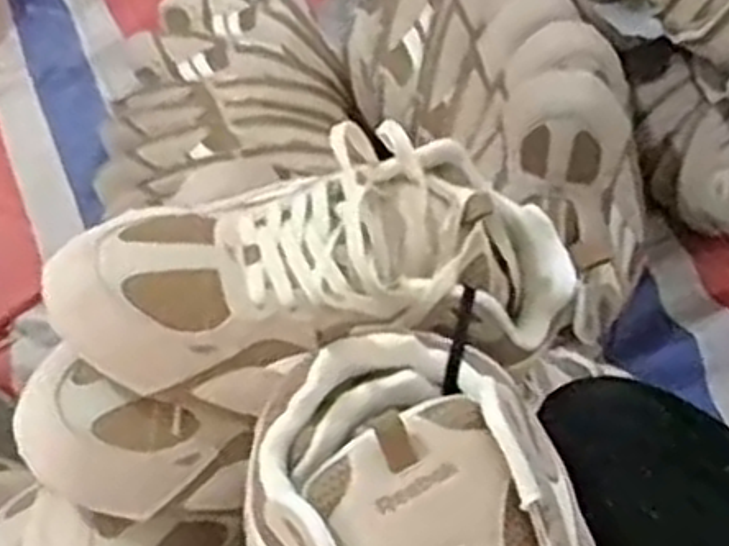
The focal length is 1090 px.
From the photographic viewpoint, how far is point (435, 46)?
947 mm

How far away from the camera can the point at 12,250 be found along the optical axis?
102.4cm

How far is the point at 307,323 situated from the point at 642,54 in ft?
1.796

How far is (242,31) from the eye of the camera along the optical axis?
3.319 ft

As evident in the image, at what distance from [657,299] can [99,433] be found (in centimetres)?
61.0

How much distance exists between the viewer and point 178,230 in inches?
20.88

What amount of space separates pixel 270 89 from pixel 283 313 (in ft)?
1.528

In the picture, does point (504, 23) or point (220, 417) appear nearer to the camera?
point (220, 417)

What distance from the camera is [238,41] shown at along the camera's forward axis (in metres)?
1.002

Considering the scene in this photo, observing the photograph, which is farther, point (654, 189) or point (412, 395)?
point (654, 189)

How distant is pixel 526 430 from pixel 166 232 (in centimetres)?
20.2

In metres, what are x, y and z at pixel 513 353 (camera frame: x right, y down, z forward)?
(0.073, 0.040, 0.533)

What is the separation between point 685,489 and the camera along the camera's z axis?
1.633 feet

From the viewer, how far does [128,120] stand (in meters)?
1.019

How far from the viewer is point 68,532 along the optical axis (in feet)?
1.814

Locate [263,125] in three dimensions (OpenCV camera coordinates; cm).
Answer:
(-8.3, -12.0, 91.9)

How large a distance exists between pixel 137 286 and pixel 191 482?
0.101 metres

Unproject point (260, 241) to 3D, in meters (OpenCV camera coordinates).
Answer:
(-0.050, -0.014, 0.526)

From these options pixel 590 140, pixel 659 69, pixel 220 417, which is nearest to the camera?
pixel 220 417

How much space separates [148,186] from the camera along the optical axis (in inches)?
37.67

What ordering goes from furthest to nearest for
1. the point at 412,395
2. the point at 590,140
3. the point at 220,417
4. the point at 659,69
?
the point at 659,69 > the point at 590,140 > the point at 220,417 > the point at 412,395

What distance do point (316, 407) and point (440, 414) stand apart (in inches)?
2.42
